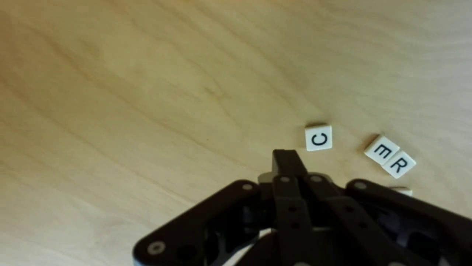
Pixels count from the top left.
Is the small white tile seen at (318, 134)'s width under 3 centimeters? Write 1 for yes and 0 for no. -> 1
